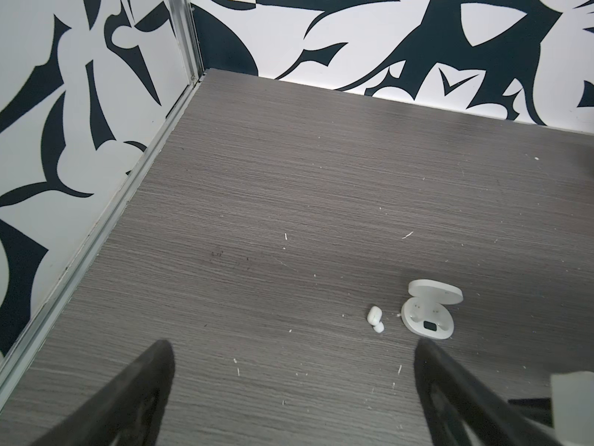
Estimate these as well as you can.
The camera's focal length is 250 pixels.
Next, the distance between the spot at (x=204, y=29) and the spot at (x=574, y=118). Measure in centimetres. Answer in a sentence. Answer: The spot at (x=204, y=29) and the spot at (x=574, y=118) sit about 87.4 cm from each other.
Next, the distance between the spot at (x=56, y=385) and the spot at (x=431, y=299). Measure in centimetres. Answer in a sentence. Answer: The spot at (x=56, y=385) and the spot at (x=431, y=299) sit about 42.8 cm from each other.
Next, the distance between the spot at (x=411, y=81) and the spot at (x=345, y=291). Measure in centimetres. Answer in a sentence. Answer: The spot at (x=411, y=81) and the spot at (x=345, y=291) sit about 49.4 cm from each other.
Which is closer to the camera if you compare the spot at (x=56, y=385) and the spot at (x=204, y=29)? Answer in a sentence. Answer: Measured from the camera, the closer of the spot at (x=56, y=385) and the spot at (x=204, y=29) is the spot at (x=56, y=385).
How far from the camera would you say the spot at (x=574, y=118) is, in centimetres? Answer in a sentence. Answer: The spot at (x=574, y=118) appears at a camera distance of 58.5 cm.
